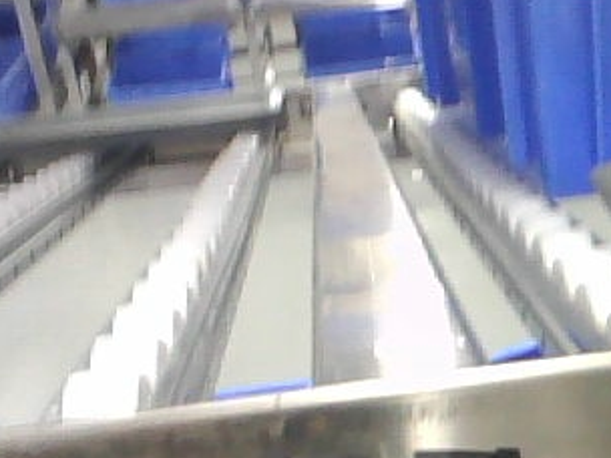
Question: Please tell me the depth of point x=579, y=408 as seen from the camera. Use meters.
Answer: 0.200

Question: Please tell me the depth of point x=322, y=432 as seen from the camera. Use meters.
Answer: 0.207

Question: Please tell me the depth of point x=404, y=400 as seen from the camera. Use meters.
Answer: 0.207

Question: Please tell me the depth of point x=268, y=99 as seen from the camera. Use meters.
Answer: 0.963

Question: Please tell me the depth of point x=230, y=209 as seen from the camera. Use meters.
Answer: 0.580

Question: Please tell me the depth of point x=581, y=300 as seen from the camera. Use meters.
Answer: 0.337

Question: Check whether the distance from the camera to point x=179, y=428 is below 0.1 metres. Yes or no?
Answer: no

